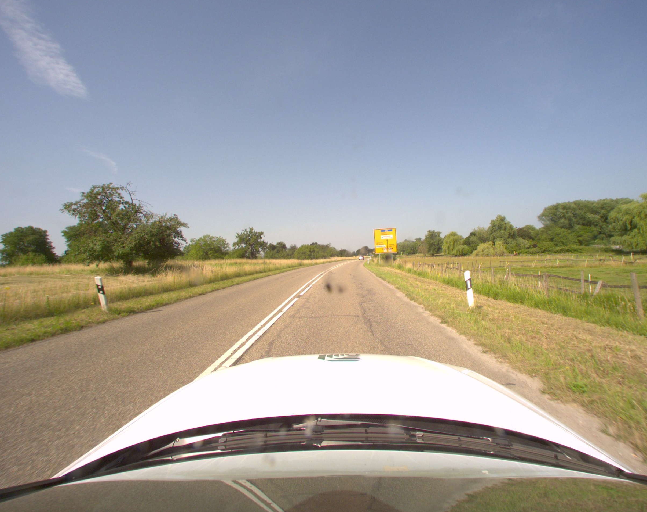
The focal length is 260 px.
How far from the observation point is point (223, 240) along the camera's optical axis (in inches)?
2848

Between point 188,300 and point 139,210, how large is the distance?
54.3 feet

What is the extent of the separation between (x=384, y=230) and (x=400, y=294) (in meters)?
27.8

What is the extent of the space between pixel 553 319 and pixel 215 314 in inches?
339

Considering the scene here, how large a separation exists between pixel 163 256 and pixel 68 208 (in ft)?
22.7

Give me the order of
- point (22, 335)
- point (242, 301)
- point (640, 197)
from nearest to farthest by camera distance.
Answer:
point (22, 335) < point (242, 301) < point (640, 197)

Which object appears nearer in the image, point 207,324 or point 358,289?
point 207,324

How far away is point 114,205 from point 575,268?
5119 centimetres

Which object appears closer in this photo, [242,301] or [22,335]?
[22,335]

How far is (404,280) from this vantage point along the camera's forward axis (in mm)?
14048

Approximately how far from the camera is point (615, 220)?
188ft

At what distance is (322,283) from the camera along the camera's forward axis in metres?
14.3

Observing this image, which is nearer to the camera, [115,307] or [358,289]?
[115,307]

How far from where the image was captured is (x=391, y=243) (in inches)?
1413

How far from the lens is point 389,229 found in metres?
36.0

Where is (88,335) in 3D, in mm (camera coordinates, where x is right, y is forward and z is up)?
(-4752, 5548, -1596)

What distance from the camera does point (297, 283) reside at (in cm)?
1466

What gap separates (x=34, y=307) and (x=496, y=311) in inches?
468

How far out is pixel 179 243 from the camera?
24881 millimetres

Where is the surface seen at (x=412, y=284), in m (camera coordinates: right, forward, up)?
(4.36, 12.52, -1.39)

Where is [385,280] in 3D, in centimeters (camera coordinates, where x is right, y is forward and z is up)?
(346, 1416, -135)

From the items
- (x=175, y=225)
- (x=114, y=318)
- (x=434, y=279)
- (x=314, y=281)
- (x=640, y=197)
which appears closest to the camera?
(x=114, y=318)

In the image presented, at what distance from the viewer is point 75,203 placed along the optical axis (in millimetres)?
20103
